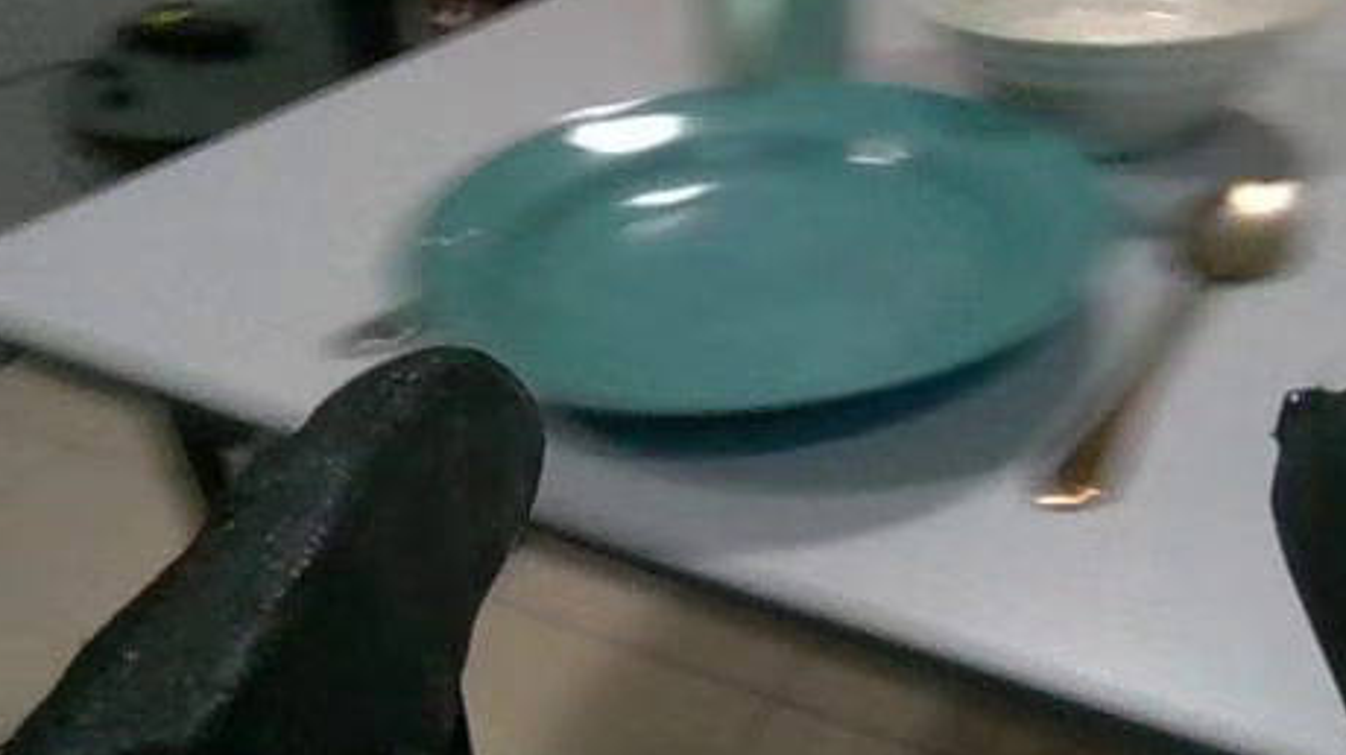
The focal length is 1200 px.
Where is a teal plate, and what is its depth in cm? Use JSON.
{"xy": [756, 244], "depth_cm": 43.5}
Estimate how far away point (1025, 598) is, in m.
0.29
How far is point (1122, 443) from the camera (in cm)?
33.7
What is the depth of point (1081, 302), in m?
0.40
